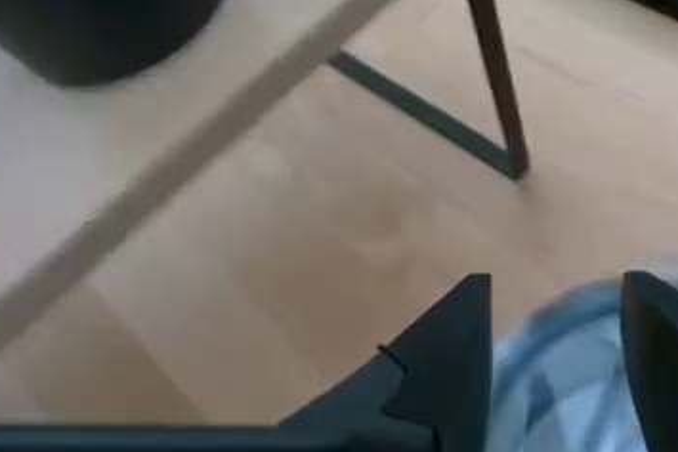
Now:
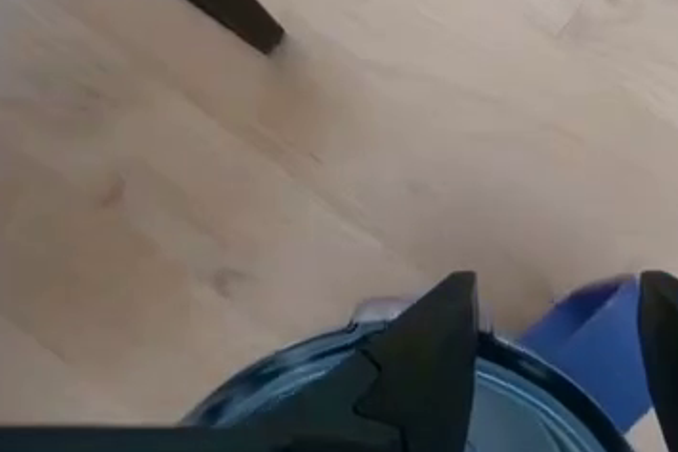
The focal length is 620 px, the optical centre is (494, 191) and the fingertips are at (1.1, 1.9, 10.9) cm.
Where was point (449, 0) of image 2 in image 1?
[652, 143]
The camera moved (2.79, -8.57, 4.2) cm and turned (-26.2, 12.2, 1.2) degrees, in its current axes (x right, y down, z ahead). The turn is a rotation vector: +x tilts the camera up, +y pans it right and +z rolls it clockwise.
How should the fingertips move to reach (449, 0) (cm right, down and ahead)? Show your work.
In image 1: (652, 143)
Lens distortion: small
With the camera's turn undone = (652, 143) rotated by (26.2, -12.2, -1.2) degrees = (524, -172)
Disparity in y = -172 − 0 = -172 px
Pixels from centre = -172 − 191 = -363 px
Depth = (focal length × move down − pixels from centre × move ahead) ÷ disparity = (620 × (-8.57) − (-363) × 4.2) ÷ (-172) = (-5313.4 − (-1524.6)) ÷ (-172) = -3788.8 ÷ (-172) = 22.0 cm
Right of the camera = (x − centre x) × depth ÷ focal length = (449 − 494) × 22.0 ÷ 620 = -1.6 cm
Down from the camera = (y − centre y) × depth ÷ focal length = (0 − 191) × 22.0 ÷ 620 = -6.8 cm
Offset = (right, down, depth) − fingertips = (-1.6, -6.8, 22.0) − (1.1, 1.9, 10.9) = (-2.7, -8.7, 11.1) cm
Between the fingers? no
